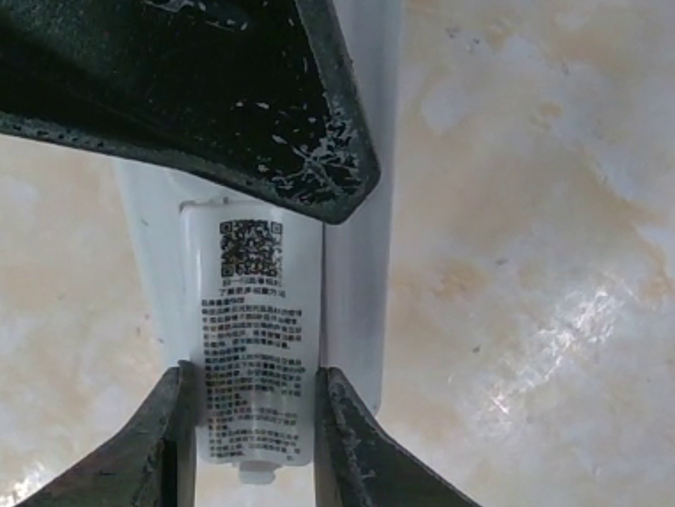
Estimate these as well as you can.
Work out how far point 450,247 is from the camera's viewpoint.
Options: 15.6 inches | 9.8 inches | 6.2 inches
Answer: 9.8 inches
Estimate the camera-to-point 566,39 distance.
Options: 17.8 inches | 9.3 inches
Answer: 9.3 inches
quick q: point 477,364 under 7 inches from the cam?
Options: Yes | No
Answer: No
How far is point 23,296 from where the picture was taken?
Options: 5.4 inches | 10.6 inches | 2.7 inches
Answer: 10.6 inches
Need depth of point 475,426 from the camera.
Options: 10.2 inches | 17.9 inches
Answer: 10.2 inches
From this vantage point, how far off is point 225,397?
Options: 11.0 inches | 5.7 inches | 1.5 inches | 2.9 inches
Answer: 5.7 inches
